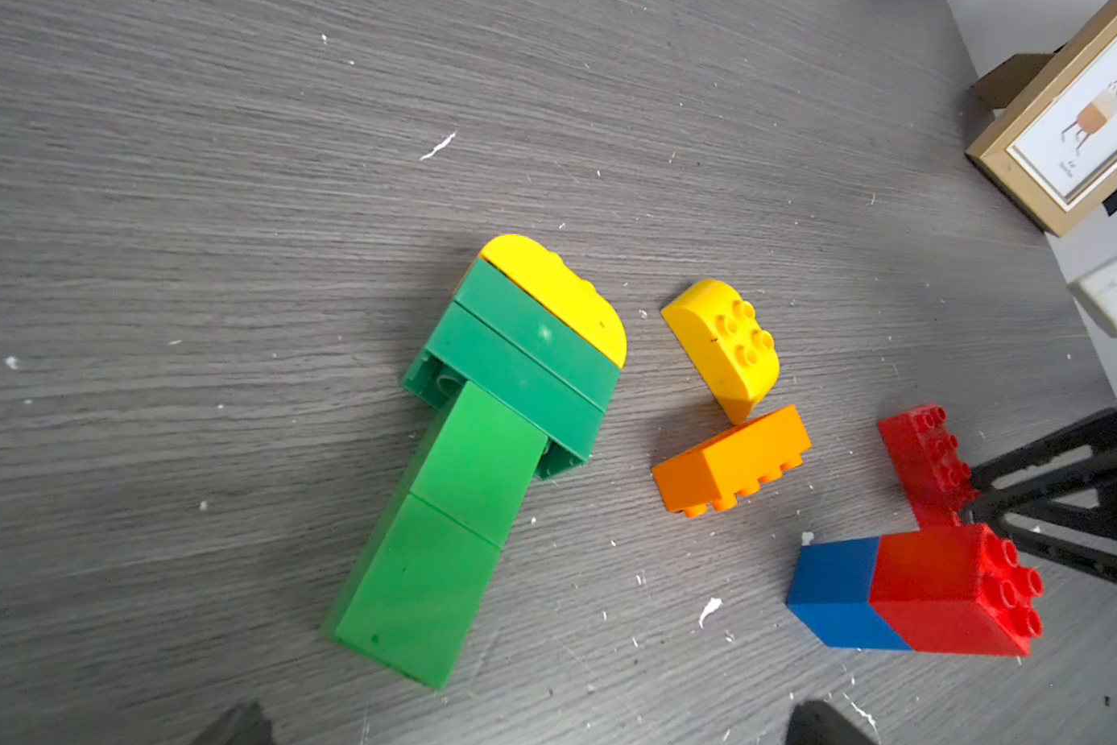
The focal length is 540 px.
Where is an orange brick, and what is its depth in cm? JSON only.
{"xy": [722, 471], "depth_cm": 20.3}
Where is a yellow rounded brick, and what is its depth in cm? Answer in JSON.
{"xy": [733, 353], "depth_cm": 24.4}
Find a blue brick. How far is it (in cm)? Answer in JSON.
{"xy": [835, 572], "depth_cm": 23.5}
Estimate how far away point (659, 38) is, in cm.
32.3
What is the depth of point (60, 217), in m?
0.15
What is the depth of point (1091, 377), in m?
0.50
